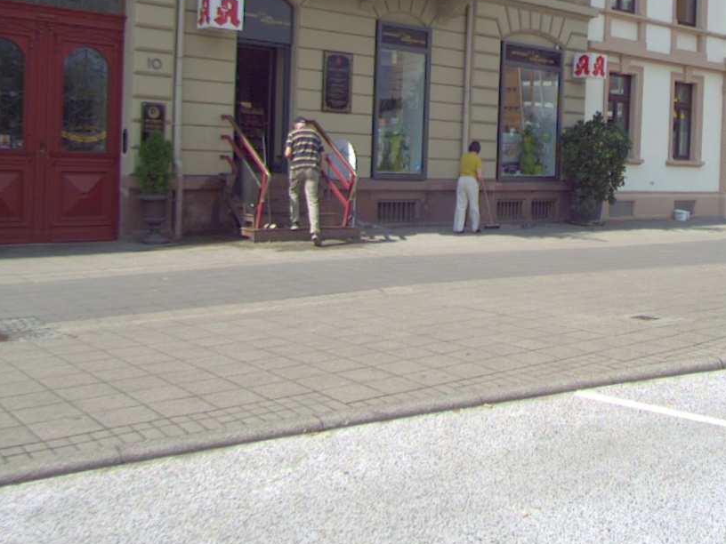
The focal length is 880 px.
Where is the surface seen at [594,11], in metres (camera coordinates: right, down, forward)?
(5.01, -5.41, 18.32)

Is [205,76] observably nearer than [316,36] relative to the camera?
Yes

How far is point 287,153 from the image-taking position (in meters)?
12.7

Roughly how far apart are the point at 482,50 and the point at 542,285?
837 cm

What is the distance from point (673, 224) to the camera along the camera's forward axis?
740 inches

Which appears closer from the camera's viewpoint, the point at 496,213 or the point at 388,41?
the point at 388,41

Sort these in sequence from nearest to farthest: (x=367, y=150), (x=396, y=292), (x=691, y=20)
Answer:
1. (x=396, y=292)
2. (x=367, y=150)
3. (x=691, y=20)

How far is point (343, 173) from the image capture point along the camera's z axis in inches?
578

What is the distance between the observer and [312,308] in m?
7.99

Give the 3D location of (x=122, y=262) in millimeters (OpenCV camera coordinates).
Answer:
(-2817, -130, 10885)

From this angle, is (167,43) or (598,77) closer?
(167,43)

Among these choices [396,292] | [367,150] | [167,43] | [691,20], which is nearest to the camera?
[396,292]

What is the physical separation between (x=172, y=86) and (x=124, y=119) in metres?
0.83

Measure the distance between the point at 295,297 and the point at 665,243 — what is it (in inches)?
348

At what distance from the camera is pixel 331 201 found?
1507cm

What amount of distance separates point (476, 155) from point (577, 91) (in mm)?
4244

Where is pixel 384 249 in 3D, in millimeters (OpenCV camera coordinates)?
(322, -315, 12588)

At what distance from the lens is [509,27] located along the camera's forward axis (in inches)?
669

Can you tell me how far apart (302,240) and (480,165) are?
4014mm

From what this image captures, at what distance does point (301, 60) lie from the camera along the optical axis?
14580 mm

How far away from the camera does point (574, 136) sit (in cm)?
1772

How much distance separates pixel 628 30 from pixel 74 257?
1368 centimetres

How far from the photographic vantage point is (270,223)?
516 inches
